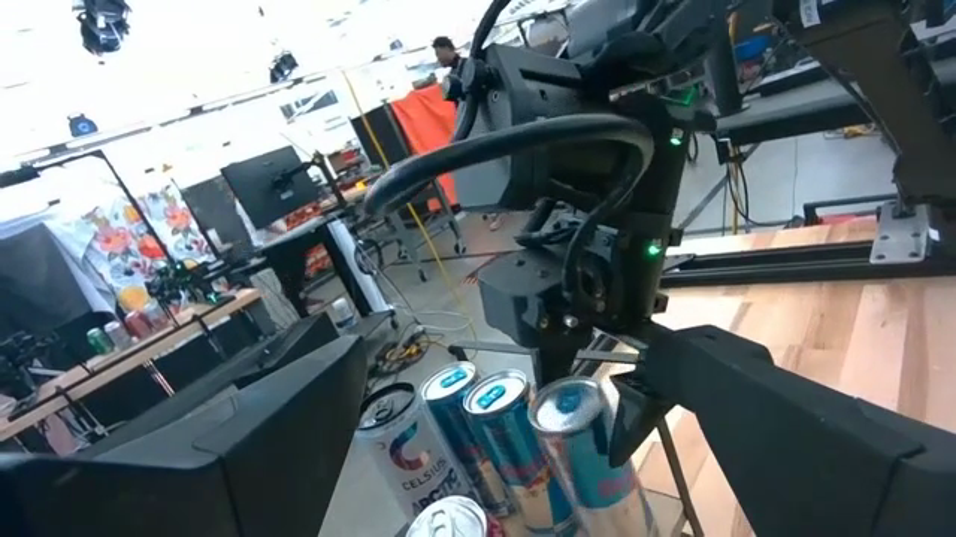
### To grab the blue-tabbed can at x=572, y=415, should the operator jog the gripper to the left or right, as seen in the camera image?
Right.

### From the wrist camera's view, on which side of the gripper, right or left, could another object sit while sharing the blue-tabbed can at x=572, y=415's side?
Right.

